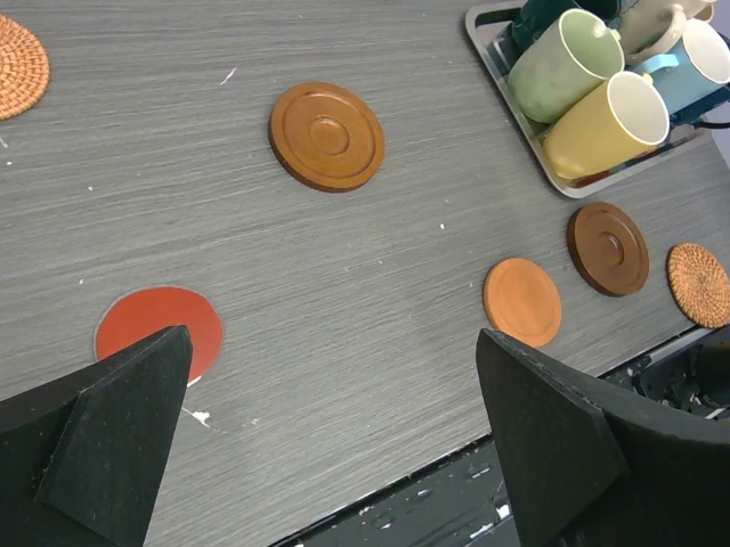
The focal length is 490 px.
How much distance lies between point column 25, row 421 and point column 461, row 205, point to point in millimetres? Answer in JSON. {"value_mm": 462}
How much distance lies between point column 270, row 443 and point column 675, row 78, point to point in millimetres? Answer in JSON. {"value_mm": 572}
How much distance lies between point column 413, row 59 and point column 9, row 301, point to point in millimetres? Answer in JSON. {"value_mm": 441}
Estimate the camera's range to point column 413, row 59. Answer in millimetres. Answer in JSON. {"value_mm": 534}
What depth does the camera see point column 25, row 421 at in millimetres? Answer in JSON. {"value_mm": 73}
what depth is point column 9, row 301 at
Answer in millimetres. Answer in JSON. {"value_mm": 315}
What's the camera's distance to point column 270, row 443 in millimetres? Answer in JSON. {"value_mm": 358}
